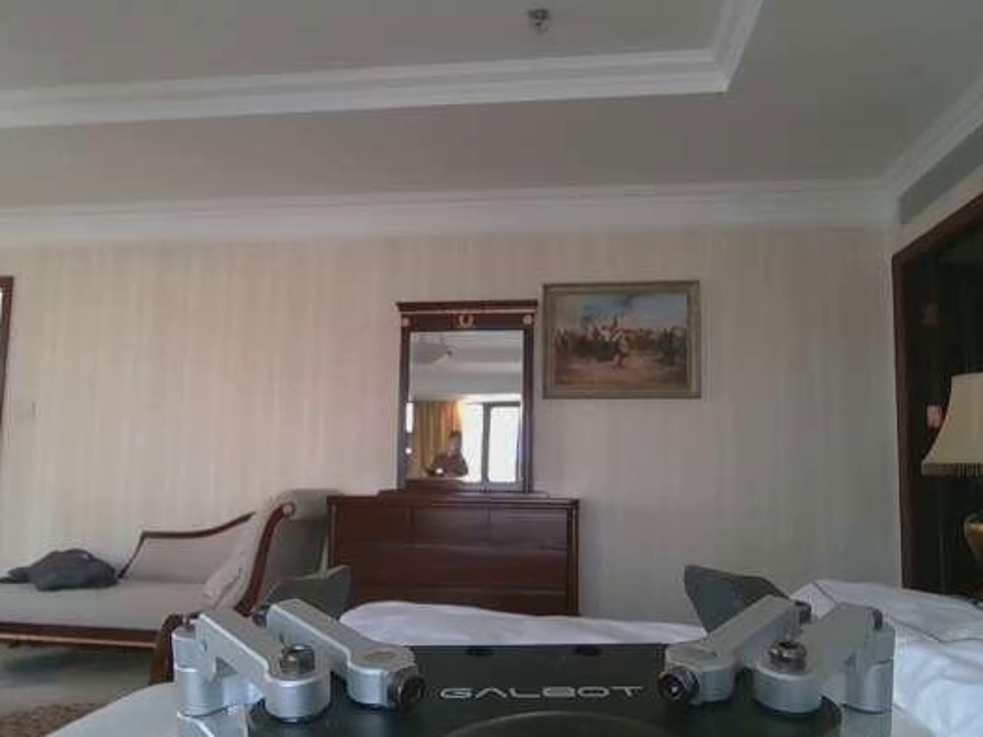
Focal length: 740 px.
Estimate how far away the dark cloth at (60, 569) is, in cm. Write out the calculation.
True size ≈ 50.8 cm
Edges: (7, 573), (110, 566)
Size in the image = √((110 − 7)² + (573 − 566)²) = 103 px
Depth = focal length × true size ÷ size in the image = 740 × 50.8 ÷ 103 = 365.0 cm
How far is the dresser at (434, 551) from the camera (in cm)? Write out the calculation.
True size ≈ 111.9 cm
Edges: (330, 549), (578, 554)
Size in the image = √((578 − 330)² + (554 − 549)²) = 248 px
Depth = focal length × true size ÷ size in the image = 740 × 111.9 ÷ 248 = 333.9 cm
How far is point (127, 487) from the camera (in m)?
3.959
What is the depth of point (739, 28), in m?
2.521
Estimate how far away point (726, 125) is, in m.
3.122
